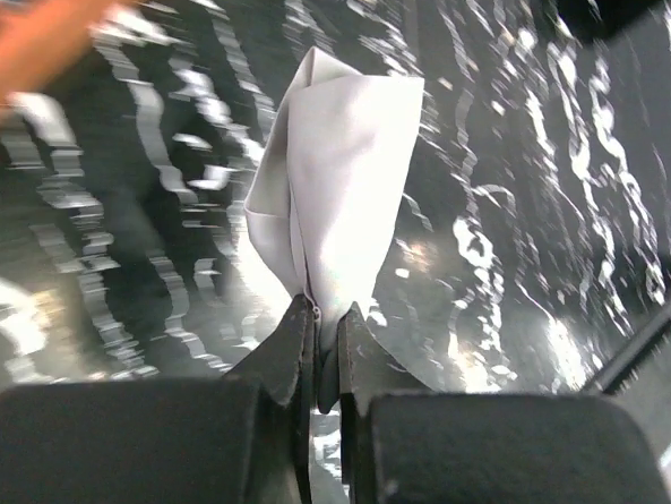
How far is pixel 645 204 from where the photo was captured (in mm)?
402

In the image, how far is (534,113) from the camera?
32.4 cm

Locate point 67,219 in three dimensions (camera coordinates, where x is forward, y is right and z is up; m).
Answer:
(0.200, -0.122, 0.015)

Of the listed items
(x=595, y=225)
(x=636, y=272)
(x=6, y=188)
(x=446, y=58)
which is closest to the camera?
(x=6, y=188)

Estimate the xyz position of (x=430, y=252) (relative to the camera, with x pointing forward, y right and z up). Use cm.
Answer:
(29.6, 6.4, 0.0)

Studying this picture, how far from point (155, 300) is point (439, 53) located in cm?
22.6

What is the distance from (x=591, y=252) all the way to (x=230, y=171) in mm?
312

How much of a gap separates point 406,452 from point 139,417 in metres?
0.03

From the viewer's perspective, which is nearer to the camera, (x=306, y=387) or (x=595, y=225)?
(x=306, y=387)

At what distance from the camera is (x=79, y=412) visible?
3.1cm

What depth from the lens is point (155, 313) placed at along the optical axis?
22.2 centimetres

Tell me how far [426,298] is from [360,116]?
0.612 ft

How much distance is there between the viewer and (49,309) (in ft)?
0.66

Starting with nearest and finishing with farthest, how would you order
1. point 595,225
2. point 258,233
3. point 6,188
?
point 258,233
point 6,188
point 595,225

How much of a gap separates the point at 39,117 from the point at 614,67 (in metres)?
0.41

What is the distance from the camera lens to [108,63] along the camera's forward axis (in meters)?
0.20

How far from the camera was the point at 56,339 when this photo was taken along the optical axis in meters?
0.20

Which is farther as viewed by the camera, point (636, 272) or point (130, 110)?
point (636, 272)

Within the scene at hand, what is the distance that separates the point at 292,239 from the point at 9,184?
13.9 cm

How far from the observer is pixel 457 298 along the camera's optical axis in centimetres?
31.1

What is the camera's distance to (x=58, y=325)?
7.99 inches

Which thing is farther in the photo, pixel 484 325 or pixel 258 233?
pixel 484 325

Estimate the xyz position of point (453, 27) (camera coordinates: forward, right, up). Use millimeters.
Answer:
(282, 76, 145)
